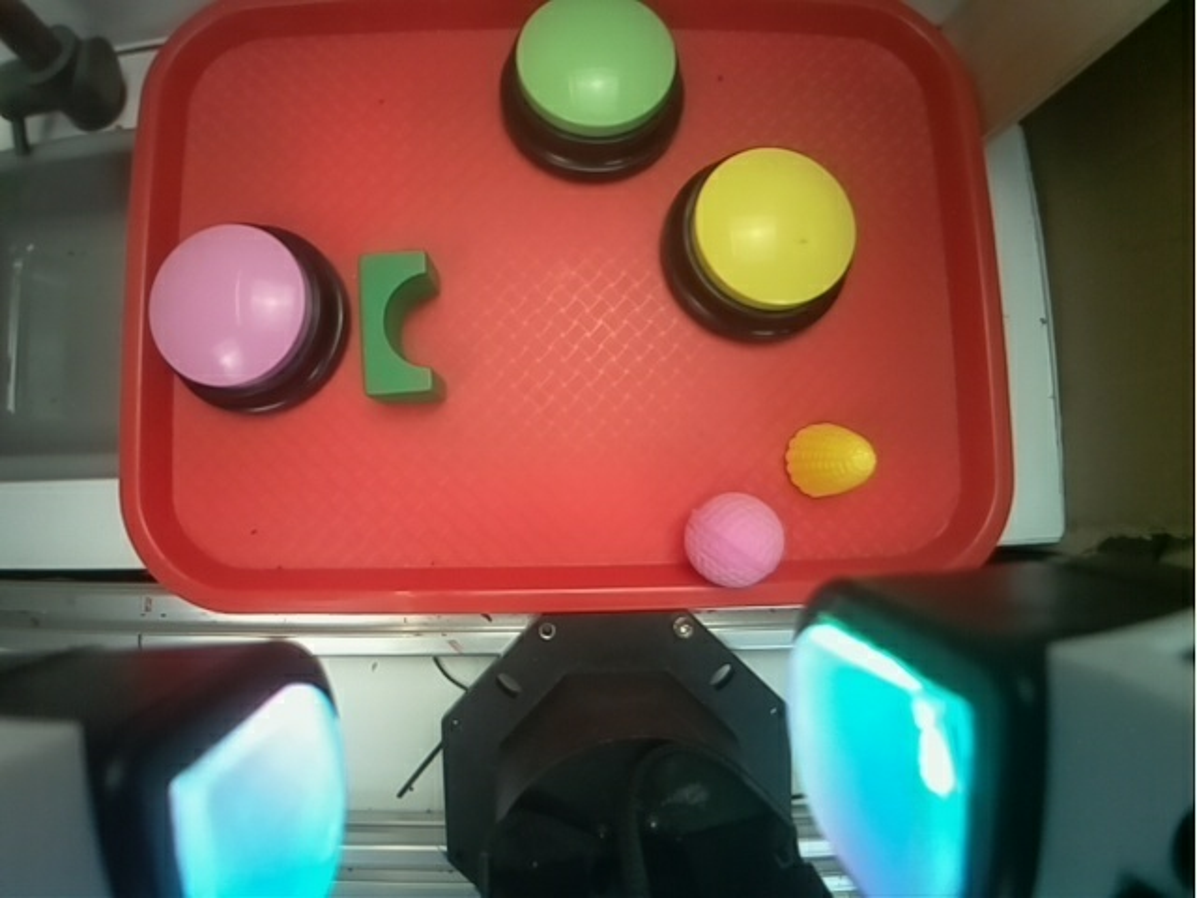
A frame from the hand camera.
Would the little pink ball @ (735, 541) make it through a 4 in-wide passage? yes
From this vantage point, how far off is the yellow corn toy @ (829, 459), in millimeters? Close to 254 mm.
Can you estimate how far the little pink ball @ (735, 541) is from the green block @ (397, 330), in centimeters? I get 17.1 cm.
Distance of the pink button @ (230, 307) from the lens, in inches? 9.9 in from the camera.
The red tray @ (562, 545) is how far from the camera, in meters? The camera is 0.283 m from the red tray @ (562, 545).
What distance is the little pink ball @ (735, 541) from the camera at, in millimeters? The camera is 247 mm from the little pink ball @ (735, 541).
